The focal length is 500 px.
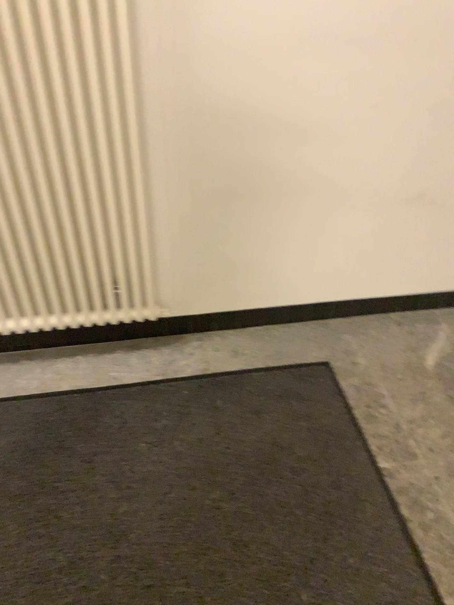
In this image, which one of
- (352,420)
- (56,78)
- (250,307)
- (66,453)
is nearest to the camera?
(56,78)

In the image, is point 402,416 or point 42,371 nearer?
point 402,416

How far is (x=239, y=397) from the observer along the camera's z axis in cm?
175

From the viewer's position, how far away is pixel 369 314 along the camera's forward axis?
6.95ft

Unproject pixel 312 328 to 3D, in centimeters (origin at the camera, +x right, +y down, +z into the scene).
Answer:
(36, 13, 206)

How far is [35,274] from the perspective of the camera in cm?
167

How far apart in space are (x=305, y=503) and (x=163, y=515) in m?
0.41

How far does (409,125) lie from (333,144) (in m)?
0.26

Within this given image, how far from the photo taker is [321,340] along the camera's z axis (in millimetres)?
1990

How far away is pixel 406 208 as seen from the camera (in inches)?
72.7

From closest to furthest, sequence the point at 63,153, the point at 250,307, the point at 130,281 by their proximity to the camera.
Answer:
1. the point at 63,153
2. the point at 130,281
3. the point at 250,307

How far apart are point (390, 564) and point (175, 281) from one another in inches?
44.7

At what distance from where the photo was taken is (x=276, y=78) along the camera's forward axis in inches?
58.2

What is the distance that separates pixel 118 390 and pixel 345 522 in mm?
872

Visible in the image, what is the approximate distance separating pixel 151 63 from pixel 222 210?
52 cm

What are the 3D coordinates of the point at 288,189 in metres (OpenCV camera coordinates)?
(0.22, -0.37, 1.72)

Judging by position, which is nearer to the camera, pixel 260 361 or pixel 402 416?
pixel 402 416

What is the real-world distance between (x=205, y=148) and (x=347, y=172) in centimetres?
50

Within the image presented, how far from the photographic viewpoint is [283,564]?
4.25 feet

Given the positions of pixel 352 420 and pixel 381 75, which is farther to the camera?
pixel 352 420

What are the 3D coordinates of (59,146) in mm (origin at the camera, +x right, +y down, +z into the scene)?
(-482, -432, 1438)

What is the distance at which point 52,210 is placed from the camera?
1.58 metres

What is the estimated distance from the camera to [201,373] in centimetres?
184
